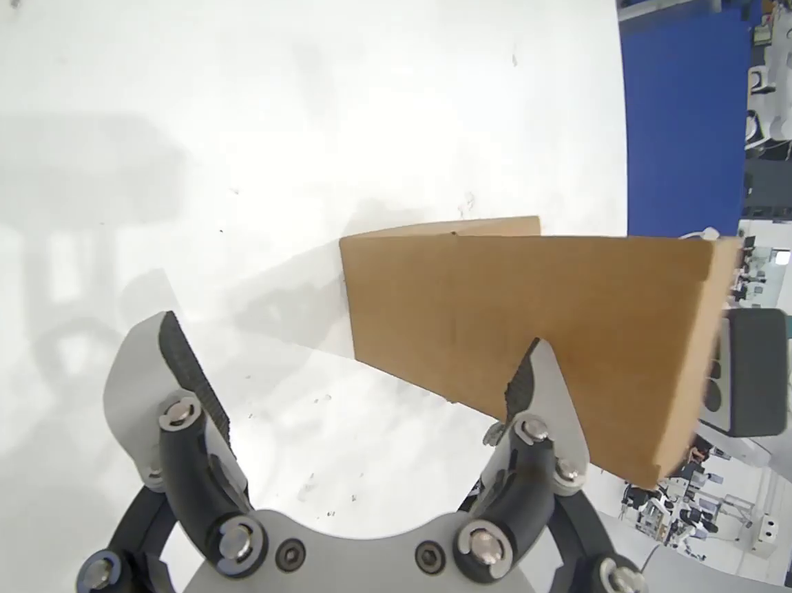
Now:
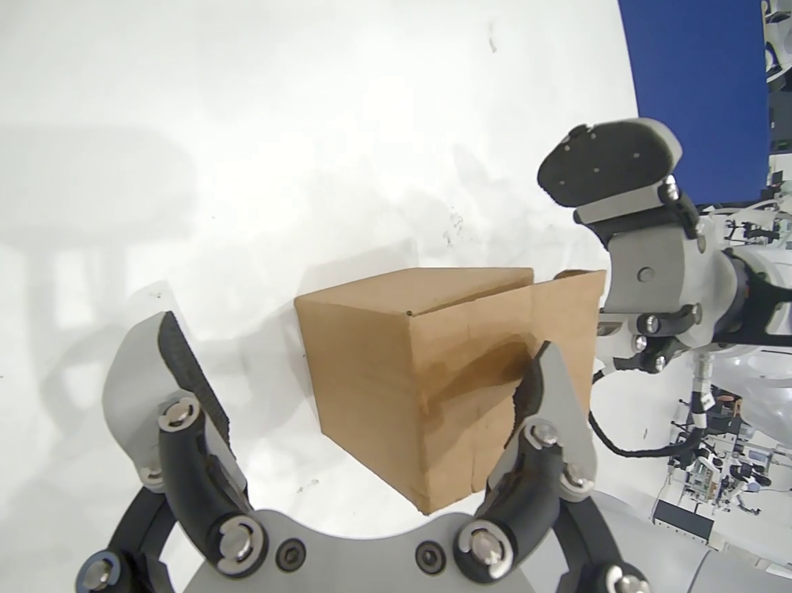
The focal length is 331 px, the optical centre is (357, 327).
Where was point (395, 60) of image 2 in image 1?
[439, 59]
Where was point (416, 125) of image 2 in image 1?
[448, 115]
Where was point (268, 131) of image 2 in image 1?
[339, 90]
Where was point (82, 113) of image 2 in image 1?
[208, 39]
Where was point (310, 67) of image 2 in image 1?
[377, 48]
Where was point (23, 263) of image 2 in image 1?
[142, 144]
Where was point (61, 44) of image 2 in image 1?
out of view
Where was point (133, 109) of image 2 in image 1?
[245, 46]
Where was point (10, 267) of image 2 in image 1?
[131, 145]
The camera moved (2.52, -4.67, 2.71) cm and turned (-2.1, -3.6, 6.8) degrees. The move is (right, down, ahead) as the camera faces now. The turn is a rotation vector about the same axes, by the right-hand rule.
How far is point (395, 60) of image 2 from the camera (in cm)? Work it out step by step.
In image 1: (439, 59)
Lens distortion: too large to triangulate
Estimated depth ~ 17.9 cm
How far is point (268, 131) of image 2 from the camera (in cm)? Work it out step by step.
In image 1: (339, 90)
Lens distortion: small
With the camera's turn undone = (339, 90) rotated by (2.1, 3.6, -6.8) degrees = (330, 75)
Parallax in x = 330 - 268 = 62 px
Pixels from centre = 330 - 357 = -27 px
Depth = (focal length * move right - pixels from centre * move ahead) / parallax = (331 * 2.52 - (-27) * 2.71) / 62 = (834.12 - (-73.17)) / 62 = 907.29 / 62 = 14.6 cm
